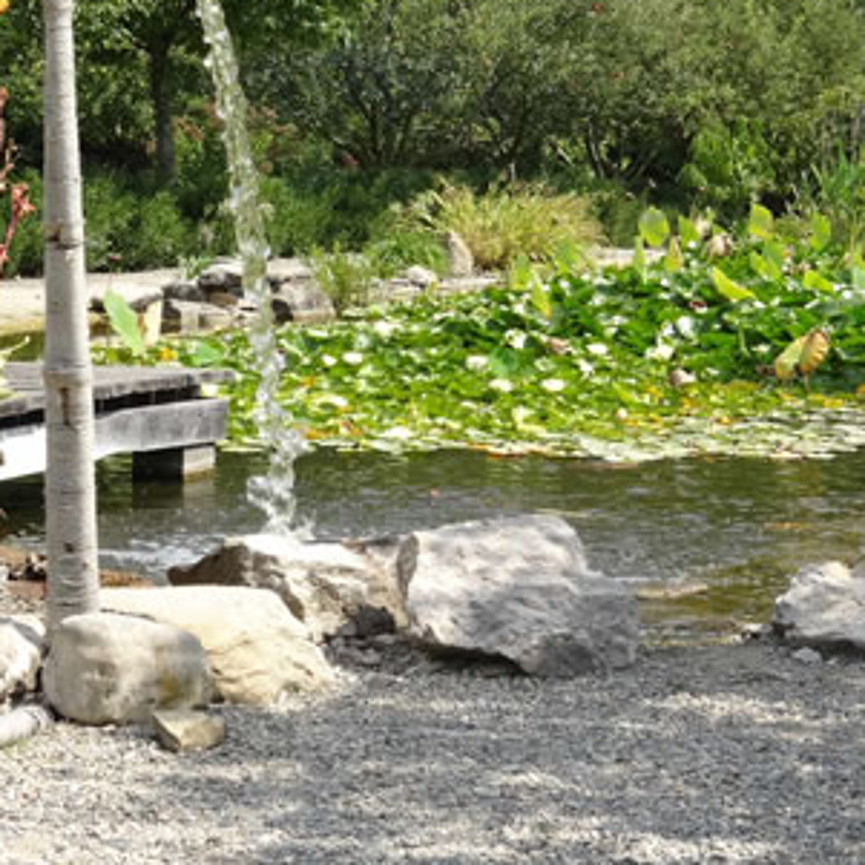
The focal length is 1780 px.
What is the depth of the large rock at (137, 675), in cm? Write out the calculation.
Endpoints: (41, 671), (210, 672)
Actual size ≈ 35.4 cm
Size in the image = √((210 - 41)² + (672 - 671)²) = 169 px
Distance = focal length × actual size / size in the image = 1780 × 35.4 / 169 = 372.9 cm
